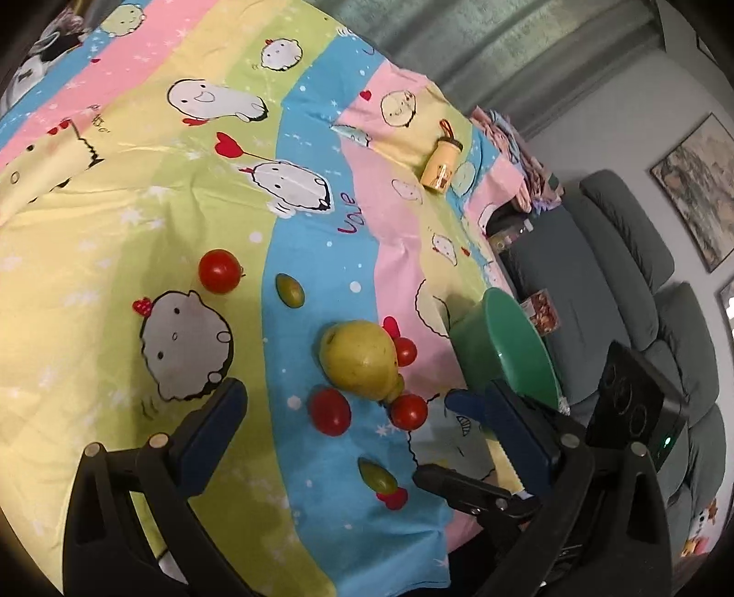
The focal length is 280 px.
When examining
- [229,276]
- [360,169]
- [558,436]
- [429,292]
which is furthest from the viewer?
[360,169]

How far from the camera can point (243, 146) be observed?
10.74 inches

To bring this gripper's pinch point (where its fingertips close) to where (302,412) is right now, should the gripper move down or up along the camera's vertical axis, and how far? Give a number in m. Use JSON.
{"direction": "down", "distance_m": 0.044}

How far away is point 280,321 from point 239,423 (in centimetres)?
12.6

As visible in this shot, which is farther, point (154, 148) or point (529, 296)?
point (529, 296)

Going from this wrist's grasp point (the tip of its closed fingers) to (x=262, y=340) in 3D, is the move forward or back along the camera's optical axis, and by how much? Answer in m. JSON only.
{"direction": "forward", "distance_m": 0.065}

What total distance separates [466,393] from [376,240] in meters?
0.189

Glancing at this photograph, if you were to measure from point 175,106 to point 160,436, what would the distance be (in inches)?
15.17

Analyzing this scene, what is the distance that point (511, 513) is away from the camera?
0.094 metres

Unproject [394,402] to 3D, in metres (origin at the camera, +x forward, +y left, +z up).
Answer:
(0.226, -0.022, -0.086)

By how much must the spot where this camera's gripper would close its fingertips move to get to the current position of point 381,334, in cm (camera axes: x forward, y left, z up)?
(7.0, -1.0, 1.1)

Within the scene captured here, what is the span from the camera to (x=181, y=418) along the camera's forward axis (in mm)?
126

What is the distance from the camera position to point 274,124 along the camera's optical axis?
34.4 cm

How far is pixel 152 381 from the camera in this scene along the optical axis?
4.38 inches

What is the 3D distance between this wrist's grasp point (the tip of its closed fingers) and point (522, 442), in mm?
78

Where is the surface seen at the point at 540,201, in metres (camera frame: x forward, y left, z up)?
(0.776, -0.579, 0.331)

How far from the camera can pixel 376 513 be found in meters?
0.163

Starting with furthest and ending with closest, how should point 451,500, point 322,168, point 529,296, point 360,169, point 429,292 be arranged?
1. point 529,296
2. point 360,169
3. point 322,168
4. point 429,292
5. point 451,500

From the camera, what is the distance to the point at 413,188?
53.1 cm

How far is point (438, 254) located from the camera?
0.455 metres

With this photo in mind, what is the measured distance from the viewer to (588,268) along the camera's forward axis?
75.9cm

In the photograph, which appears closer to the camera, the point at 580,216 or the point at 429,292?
the point at 429,292

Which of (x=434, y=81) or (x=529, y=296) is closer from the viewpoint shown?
(x=529, y=296)

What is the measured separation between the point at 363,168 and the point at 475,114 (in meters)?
0.629

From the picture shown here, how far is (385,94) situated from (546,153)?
1.205 m

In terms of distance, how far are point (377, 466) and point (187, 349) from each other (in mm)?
156

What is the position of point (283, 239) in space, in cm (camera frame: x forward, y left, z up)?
(23.3, 7.3, 5.3)
